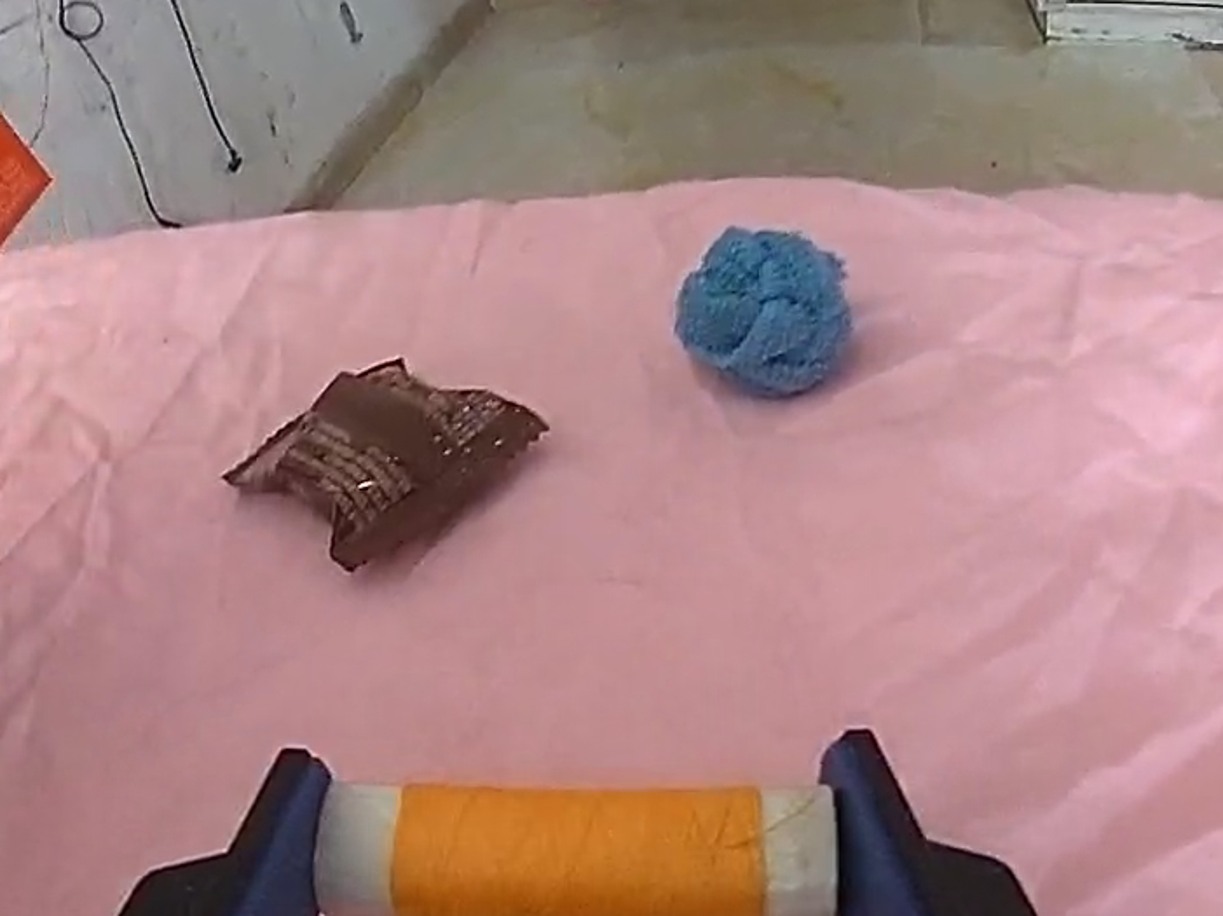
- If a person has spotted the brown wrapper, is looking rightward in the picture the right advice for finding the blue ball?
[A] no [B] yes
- B
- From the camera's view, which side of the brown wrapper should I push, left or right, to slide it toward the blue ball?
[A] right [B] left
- B
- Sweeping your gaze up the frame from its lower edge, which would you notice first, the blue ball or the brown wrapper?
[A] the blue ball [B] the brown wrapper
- B
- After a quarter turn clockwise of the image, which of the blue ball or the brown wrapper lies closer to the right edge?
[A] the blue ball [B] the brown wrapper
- A
